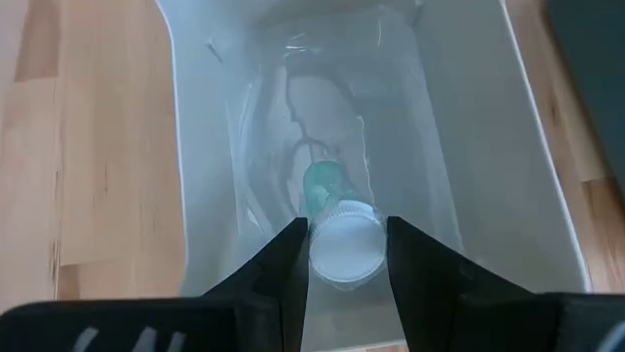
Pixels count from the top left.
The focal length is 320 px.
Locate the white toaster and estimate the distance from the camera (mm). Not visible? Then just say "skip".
skip

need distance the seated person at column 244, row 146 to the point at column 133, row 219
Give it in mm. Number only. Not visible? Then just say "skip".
skip

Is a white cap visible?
yes

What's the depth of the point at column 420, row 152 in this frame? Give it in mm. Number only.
187

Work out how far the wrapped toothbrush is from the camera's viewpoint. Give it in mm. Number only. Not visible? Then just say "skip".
skip

